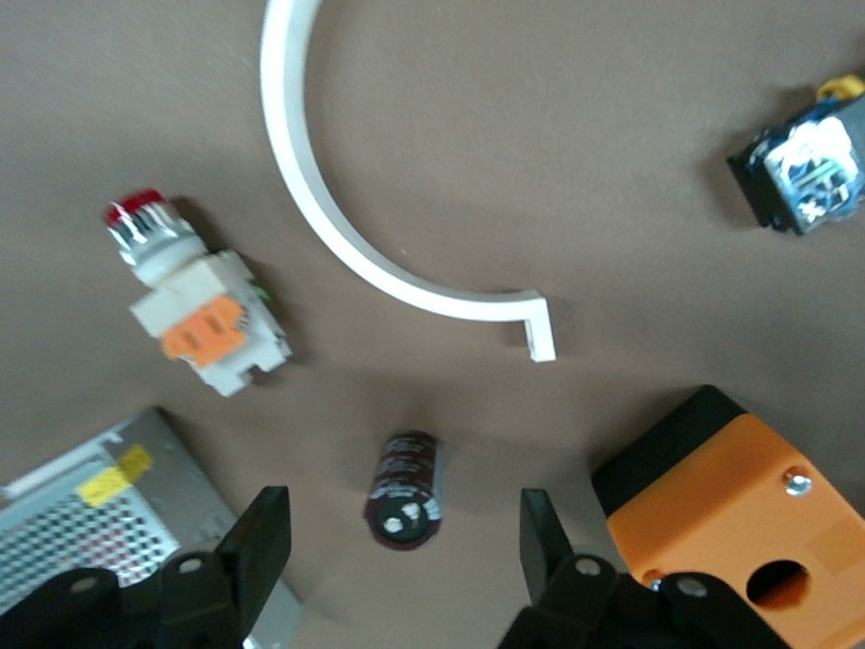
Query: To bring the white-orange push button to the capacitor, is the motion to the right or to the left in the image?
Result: Right.
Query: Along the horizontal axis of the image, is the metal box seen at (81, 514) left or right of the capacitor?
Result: Left.
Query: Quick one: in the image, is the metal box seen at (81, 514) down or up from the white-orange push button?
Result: Down.
